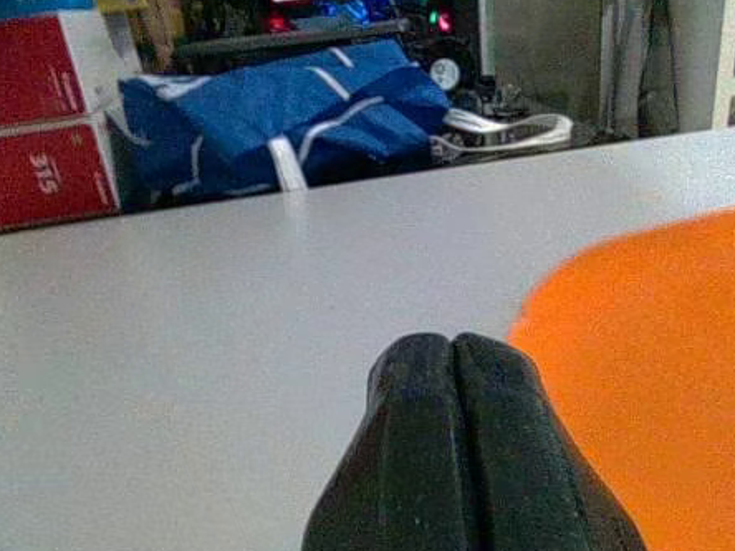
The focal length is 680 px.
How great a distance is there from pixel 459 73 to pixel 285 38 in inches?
10.35

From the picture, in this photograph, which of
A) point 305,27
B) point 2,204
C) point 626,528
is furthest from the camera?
point 305,27

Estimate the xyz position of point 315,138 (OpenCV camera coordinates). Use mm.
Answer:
(-54, -144, 721)

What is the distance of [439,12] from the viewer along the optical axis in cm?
114.2

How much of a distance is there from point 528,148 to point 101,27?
20.47 inches

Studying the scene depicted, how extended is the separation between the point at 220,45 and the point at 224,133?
408 mm

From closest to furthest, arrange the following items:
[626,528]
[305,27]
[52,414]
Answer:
[626,528]
[52,414]
[305,27]

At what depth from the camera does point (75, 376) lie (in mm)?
409

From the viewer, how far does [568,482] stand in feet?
0.205

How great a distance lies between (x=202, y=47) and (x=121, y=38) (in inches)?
6.88

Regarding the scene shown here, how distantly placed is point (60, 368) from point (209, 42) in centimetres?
76.5

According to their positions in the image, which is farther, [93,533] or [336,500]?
[93,533]

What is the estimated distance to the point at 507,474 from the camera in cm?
6.4

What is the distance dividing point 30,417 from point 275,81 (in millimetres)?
460

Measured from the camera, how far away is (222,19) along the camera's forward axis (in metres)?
1.200

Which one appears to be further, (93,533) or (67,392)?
(67,392)

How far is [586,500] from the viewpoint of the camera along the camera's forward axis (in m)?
0.062

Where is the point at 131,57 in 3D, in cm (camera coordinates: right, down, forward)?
(-31.0, -28.8, 91.6)

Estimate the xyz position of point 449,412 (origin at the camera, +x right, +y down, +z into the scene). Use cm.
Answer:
(0.9, 1.5, 7.1)

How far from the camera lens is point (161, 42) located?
1.031 m

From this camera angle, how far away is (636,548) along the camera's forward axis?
61 millimetres

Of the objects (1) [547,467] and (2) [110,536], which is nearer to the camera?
(1) [547,467]

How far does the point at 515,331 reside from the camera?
1.147 ft
